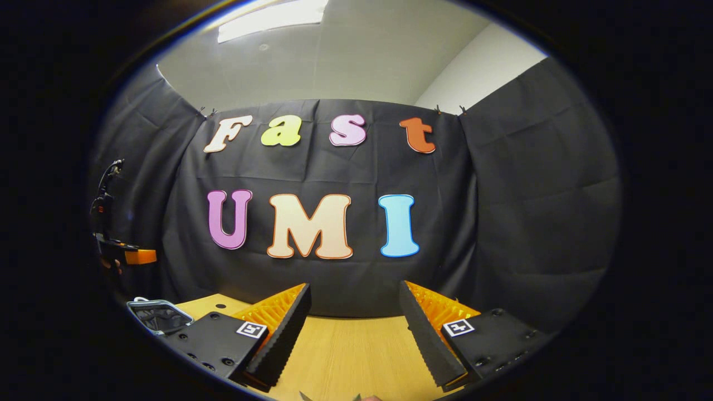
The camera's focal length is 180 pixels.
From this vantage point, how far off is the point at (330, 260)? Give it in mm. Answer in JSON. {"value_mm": 693}
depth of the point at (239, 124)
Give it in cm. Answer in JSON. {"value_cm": 84.8}
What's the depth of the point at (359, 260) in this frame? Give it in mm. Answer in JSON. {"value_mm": 703}
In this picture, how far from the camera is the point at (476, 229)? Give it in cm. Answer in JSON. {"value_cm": 82.1}
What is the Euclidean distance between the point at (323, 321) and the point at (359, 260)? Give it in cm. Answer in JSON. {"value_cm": 37.1}
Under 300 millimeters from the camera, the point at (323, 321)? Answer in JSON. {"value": false}
